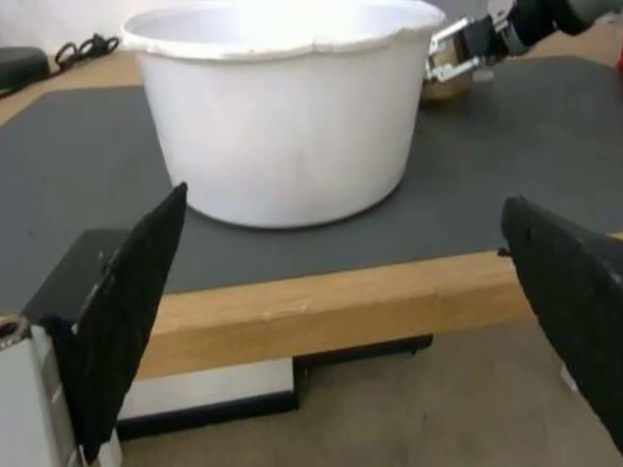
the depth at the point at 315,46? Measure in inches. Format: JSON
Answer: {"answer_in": 8.3}
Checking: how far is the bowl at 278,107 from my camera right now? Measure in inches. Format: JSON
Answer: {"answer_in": 9.0}
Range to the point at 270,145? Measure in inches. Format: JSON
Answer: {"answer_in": 9.5}
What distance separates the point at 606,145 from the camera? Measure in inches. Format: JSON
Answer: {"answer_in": 15.0}
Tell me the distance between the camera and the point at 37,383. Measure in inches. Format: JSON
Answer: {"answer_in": 2.7}
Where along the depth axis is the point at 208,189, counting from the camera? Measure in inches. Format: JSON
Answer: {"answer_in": 10.5}
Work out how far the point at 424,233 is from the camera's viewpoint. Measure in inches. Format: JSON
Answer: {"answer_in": 10.9}
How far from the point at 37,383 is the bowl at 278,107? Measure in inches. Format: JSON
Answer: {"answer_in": 7.0}
